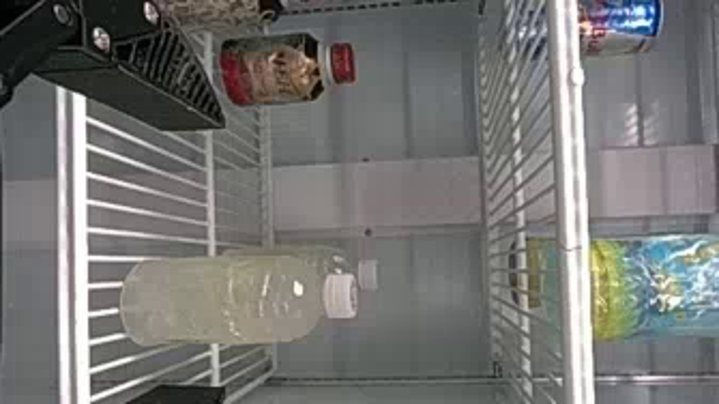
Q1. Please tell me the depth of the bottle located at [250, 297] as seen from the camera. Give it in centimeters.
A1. Roughly 30.1 centimeters

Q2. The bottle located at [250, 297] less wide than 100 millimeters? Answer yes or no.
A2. Yes

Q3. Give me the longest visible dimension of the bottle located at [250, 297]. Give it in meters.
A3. Roughly 0.152 meters

